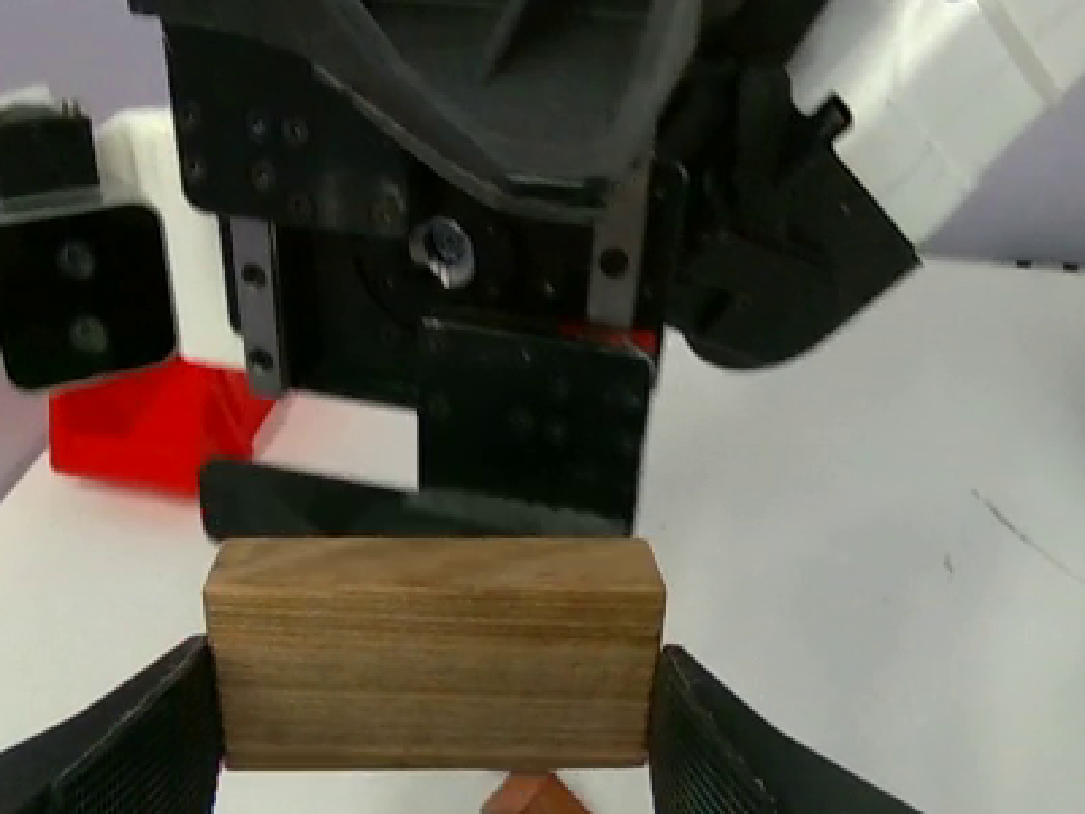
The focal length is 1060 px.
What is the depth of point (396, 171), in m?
0.20
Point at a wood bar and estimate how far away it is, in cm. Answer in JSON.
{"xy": [431, 653], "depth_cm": 13.9}
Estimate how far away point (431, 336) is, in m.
0.22
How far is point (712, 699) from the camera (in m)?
0.12
